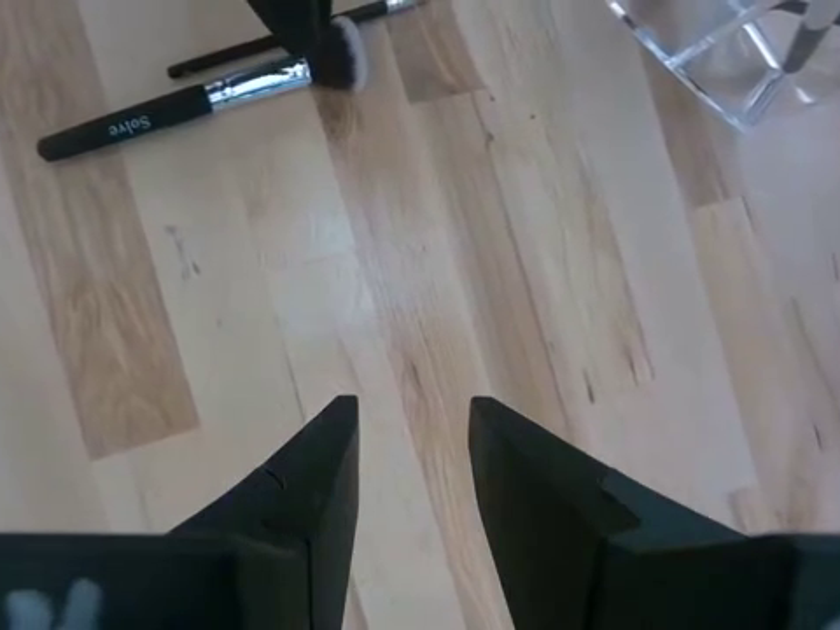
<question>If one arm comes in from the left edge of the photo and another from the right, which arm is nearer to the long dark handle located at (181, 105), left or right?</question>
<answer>left</answer>
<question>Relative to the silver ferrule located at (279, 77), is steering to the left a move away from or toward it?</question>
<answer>toward</answer>
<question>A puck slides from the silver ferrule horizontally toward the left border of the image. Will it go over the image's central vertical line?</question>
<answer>no</answer>
